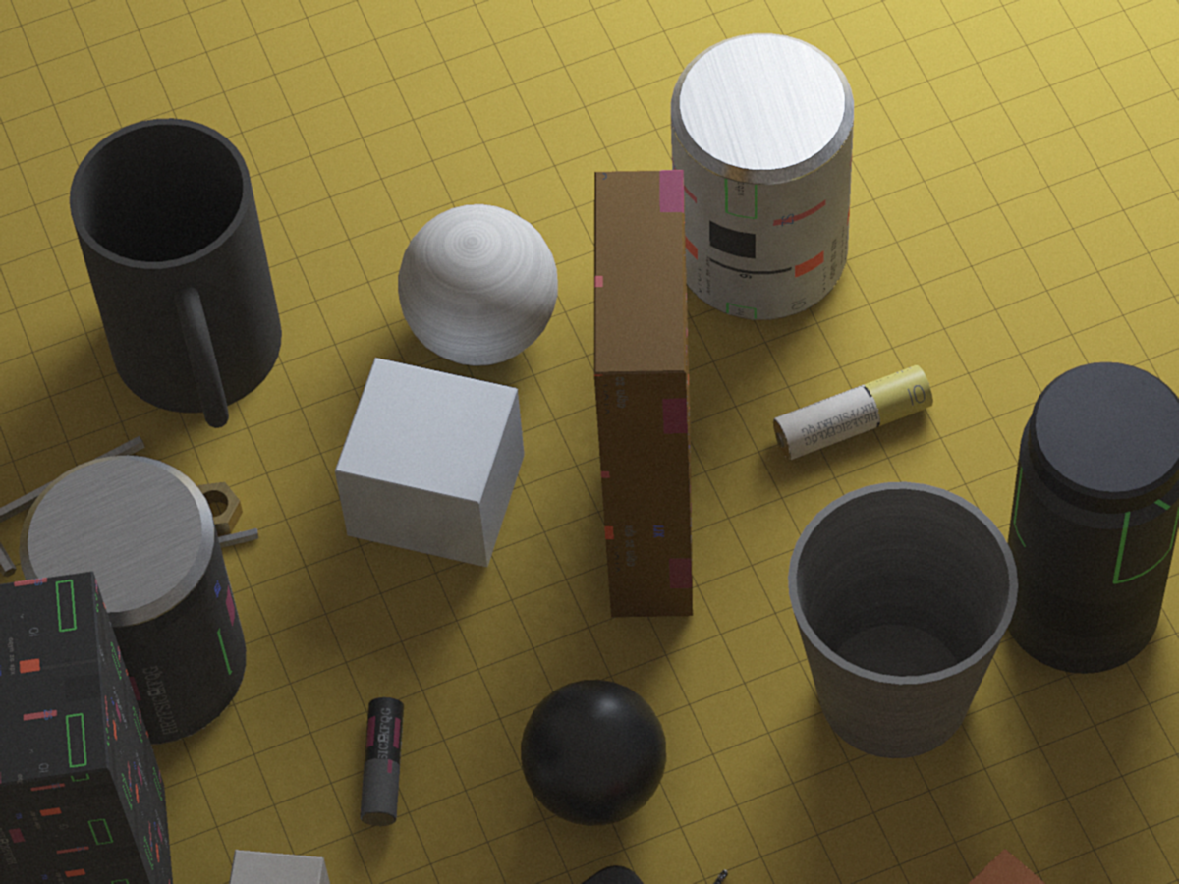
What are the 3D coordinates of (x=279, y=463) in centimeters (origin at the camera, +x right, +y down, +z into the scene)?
(-12.9, 0.9, 149.7)

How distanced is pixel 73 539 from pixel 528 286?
229mm

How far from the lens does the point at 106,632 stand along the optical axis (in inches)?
50.58

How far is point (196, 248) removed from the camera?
1528 millimetres

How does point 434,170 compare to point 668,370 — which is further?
point 434,170

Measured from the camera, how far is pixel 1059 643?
1410 mm

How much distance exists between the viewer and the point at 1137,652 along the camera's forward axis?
4.684ft

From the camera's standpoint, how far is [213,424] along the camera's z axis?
145.7 centimetres

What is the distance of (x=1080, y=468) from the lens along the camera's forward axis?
1.31 meters

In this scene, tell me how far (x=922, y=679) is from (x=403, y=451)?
0.780 feet

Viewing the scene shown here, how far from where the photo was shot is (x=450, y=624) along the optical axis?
145.6cm

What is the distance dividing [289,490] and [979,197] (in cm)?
32.4

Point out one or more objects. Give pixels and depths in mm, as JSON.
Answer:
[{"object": "block", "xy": [430, 462], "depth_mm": 1432}, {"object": "ball", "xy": [593, 752], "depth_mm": 1365}]

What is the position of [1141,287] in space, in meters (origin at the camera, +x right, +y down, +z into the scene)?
(0.234, -0.066, 1.525)

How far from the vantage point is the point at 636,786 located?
1.37m

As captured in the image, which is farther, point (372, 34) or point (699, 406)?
point (372, 34)

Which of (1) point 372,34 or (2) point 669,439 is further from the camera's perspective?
(1) point 372,34

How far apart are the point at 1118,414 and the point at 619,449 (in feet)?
0.61
